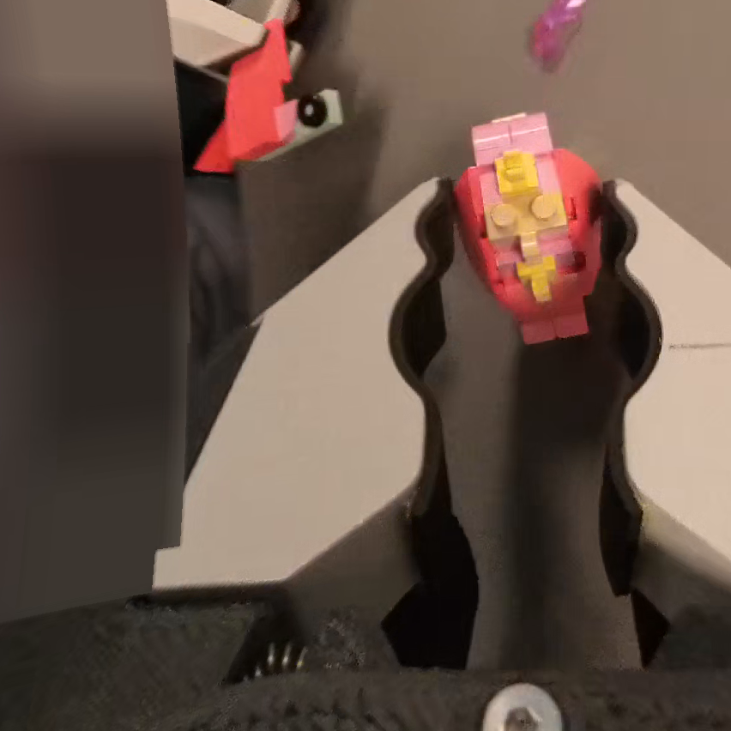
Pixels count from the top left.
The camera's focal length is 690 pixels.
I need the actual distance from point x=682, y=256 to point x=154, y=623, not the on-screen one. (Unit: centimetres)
The segment joining point x=682, y=256 and point x=154, y=623 has a length of 8.1 centimetres.
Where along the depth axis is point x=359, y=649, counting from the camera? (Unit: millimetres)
From where the picture was taken, point x=359, y=649 is about 65 millimetres away.
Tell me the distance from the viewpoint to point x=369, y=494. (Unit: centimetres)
Point x=369, y=494 appears at a camera distance of 7.7 centimetres.
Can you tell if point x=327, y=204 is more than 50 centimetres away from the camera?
No.
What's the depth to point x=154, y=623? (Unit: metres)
The depth of point x=154, y=623 is 0.072 metres.
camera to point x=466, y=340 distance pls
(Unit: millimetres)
Looking through the camera, point x=466, y=340 is about 197 millimetres away.
